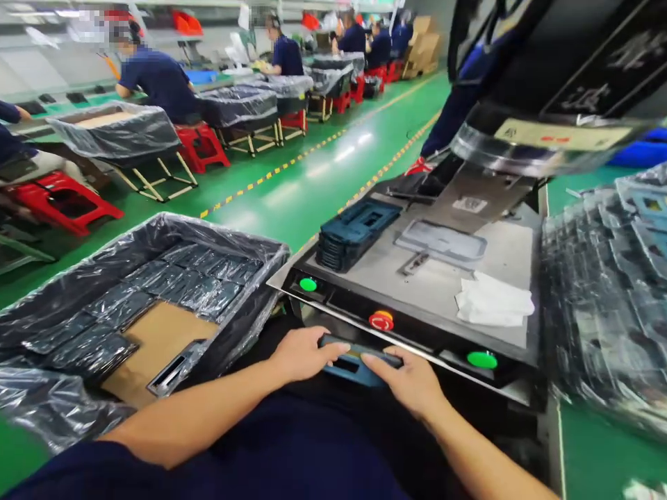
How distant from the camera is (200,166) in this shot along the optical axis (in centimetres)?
194.3

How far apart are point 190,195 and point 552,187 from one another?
87.49 inches

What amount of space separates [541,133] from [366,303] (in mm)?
349

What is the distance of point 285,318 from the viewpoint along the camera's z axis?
598 mm

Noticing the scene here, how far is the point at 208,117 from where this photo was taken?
5.594 feet

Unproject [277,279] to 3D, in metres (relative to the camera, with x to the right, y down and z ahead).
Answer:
(-0.129, 0.089, 0.481)

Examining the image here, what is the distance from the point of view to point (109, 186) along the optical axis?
5.580 ft

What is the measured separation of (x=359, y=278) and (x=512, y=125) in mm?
317

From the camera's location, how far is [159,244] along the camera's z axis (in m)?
0.717

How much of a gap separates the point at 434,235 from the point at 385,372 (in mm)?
340

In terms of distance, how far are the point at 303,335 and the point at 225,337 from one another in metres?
0.252

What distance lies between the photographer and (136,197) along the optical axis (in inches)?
65.70

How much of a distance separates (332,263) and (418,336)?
0.711 ft

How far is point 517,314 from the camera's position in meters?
0.404

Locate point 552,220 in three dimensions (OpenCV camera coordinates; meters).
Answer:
(0.501, -0.092, 0.599)

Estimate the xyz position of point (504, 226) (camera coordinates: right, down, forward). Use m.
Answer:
(0.385, -0.072, 0.572)

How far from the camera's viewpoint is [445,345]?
0.394m

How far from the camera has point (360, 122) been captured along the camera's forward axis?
10.001 ft
